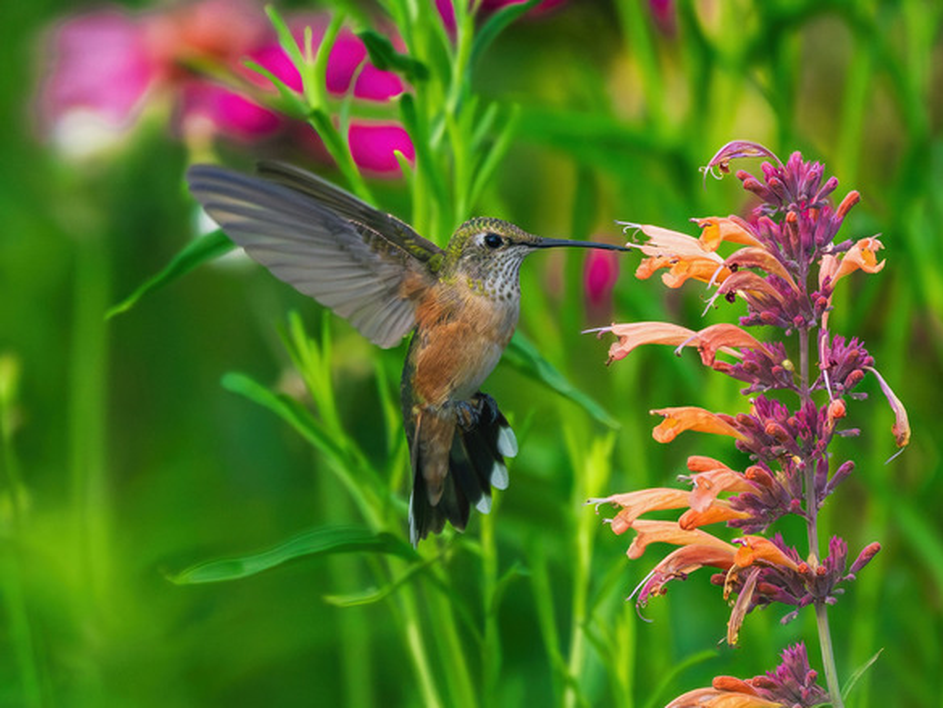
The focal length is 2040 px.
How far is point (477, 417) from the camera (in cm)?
41.9
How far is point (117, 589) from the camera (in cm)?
62.6
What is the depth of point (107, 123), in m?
0.601
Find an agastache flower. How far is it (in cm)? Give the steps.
Pixel: (766, 432)
Edges: (746, 703), (771, 155)
Span in pixels = √((771 - 746)² + (703 - 155)²) = 549 px
Real span ≈ 9.0 cm
Depth = focal length · real span / span in pixels = 2040 · 9.0 / 549 = 33.4 cm
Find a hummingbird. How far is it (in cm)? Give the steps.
Pixel: (398, 307)
Edges: (275, 162), (514, 453)
Span in pixels = √((514 - 275)² + (453 - 162)²) = 377 px
Real span ≈ 7.6 cm
Depth = focal length · real span / span in pixels = 2040 · 7.6 / 377 = 41.1 cm
